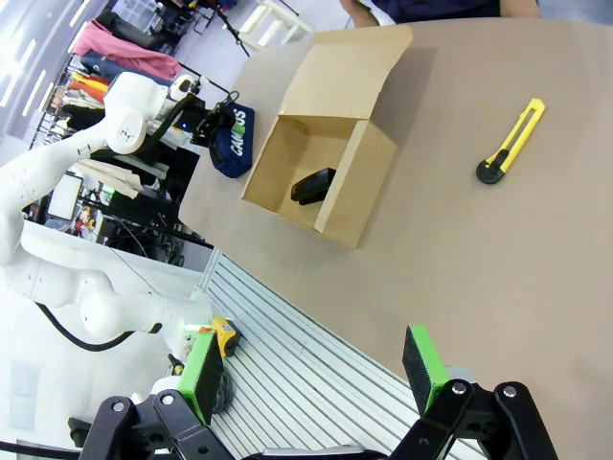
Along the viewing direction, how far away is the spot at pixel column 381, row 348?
Approximately 46.2 cm

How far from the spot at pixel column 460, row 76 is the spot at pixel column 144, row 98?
Approximately 64.0 cm

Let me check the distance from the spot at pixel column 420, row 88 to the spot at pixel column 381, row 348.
Approximately 42.3 cm

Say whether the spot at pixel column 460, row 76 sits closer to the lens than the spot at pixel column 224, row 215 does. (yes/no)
Yes

